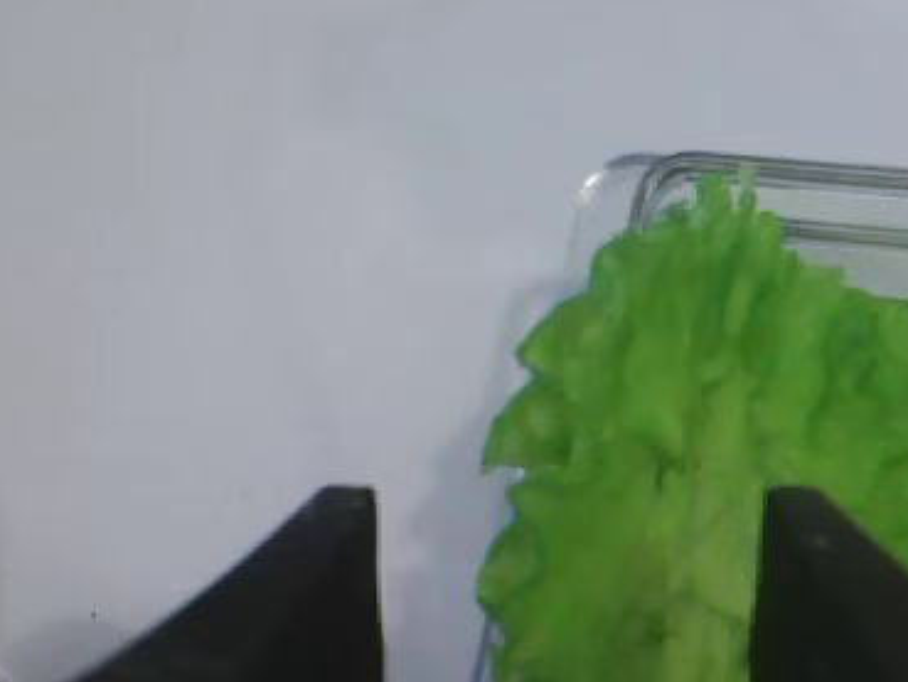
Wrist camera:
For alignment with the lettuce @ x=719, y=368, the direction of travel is right.
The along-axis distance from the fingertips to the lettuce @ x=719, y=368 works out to 2.6 inches.
